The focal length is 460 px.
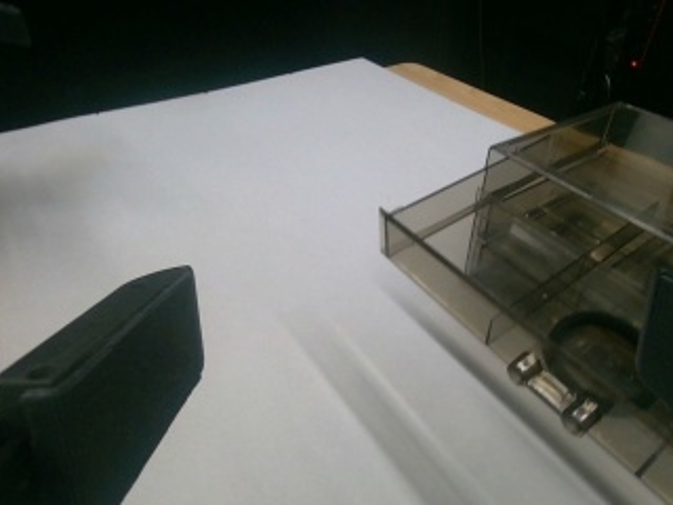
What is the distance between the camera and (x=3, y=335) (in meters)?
0.30

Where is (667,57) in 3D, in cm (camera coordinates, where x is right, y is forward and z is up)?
(130.0, 169.0, 76.5)

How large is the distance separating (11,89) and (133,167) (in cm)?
87.2

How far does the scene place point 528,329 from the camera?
6.67 inches

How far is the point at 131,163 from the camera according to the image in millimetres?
462

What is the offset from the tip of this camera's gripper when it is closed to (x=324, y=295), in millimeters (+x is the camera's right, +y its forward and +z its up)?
(-24, 204, -23)

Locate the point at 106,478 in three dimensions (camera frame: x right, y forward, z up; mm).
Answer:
(-31, 64, -31)

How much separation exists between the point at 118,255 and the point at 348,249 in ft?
0.56

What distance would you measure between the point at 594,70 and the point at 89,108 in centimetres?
183.6

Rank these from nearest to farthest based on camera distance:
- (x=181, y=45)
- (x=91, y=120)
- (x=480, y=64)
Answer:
(x=91, y=120), (x=181, y=45), (x=480, y=64)

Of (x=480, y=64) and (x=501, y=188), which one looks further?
(x=480, y=64)

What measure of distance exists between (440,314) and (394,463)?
10.7 cm

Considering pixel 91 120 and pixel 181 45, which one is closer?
pixel 91 120

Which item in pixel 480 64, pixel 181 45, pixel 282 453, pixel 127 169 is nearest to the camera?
pixel 282 453

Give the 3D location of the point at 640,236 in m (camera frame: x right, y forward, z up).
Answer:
(0.145, 0.207, 0.007)

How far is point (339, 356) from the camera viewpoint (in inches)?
10.86

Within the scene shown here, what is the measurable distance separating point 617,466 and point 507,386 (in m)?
0.06

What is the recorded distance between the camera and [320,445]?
9.22 inches

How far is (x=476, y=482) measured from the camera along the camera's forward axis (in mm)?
216

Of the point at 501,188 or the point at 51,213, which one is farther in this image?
the point at 51,213

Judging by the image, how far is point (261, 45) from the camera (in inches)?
49.32

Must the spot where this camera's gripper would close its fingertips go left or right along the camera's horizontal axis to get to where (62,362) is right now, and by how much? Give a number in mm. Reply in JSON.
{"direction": "left", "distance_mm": 51}

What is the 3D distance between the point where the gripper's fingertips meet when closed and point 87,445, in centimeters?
7.3

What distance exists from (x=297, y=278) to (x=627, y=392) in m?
0.23

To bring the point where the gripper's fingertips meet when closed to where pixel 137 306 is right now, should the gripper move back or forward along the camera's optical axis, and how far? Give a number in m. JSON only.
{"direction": "back", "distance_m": 0.038}

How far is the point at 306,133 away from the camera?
513 mm

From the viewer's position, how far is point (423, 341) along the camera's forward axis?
28.2 cm
